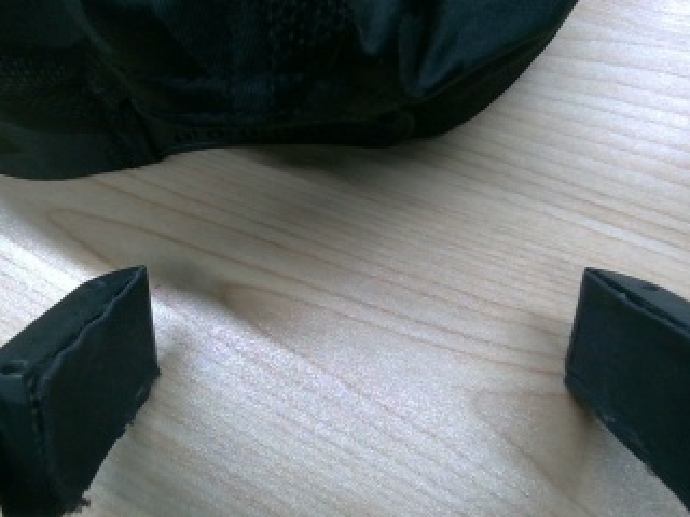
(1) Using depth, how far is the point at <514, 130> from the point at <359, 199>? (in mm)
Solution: about 55 mm
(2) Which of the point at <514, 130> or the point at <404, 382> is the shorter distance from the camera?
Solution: the point at <404, 382>
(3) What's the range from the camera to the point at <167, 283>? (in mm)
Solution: about 118 mm
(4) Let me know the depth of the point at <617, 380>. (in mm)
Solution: about 79 mm
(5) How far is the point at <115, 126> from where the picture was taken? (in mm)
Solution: about 120 mm
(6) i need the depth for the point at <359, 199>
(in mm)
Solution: about 132 mm
